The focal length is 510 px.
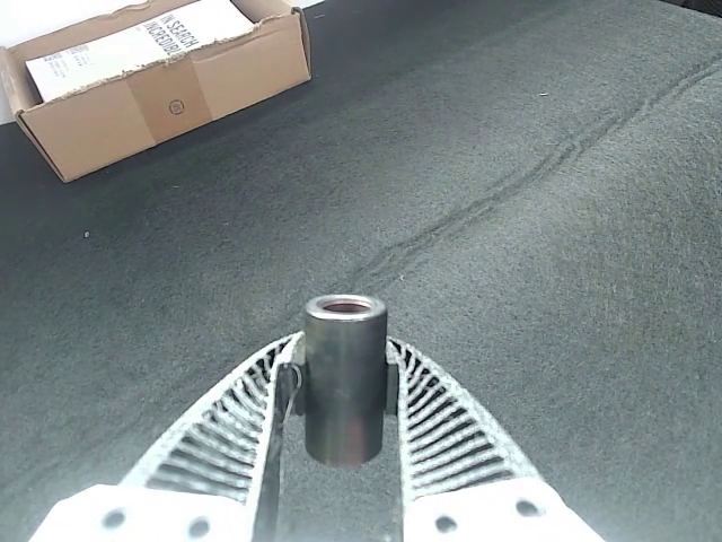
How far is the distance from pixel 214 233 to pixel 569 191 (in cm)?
19.4

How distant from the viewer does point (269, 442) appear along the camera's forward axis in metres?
0.092

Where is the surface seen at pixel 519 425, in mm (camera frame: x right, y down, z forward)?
(62, 62, 197)

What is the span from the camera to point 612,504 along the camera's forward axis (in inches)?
6.86

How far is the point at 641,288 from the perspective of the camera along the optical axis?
23.0 centimetres

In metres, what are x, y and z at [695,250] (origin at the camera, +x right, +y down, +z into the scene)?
(0.158, -0.006, 0.240)

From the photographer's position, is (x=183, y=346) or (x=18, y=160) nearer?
(x=183, y=346)

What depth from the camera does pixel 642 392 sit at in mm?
200

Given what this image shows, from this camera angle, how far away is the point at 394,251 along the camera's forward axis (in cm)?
26.2

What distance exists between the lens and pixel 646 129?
0.300 m

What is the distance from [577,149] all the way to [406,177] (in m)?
0.099

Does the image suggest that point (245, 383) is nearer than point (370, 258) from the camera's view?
Yes

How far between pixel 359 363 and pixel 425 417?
0.069ft

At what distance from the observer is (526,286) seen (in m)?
0.239

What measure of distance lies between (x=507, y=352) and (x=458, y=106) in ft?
0.606

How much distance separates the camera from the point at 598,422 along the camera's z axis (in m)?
0.194

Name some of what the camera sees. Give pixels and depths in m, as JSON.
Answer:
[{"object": "dark grey metal sleeve", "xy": [344, 390], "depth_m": 0.116}]

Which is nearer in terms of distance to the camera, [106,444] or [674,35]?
[106,444]
